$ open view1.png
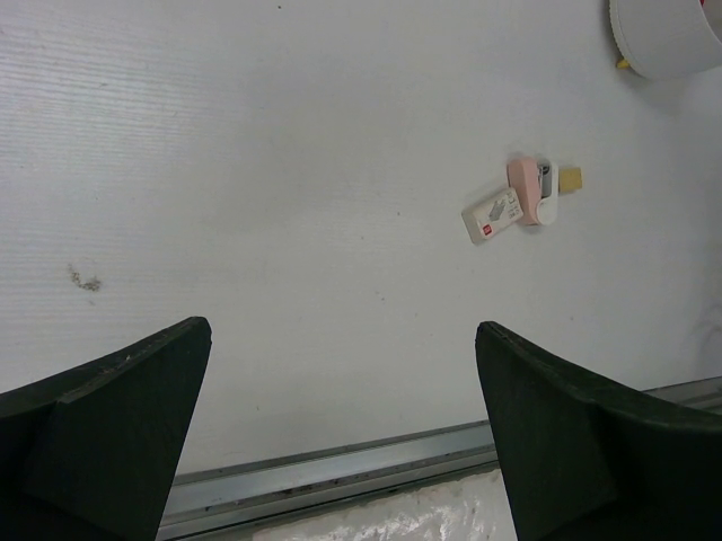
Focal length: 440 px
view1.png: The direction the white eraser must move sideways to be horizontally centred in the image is left.
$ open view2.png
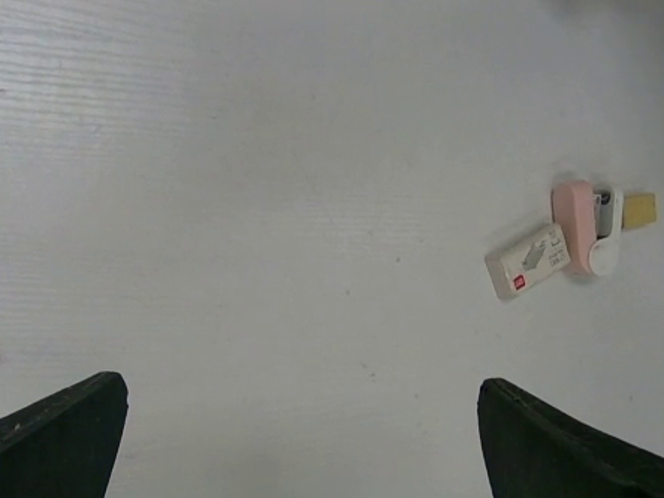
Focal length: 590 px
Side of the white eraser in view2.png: right.
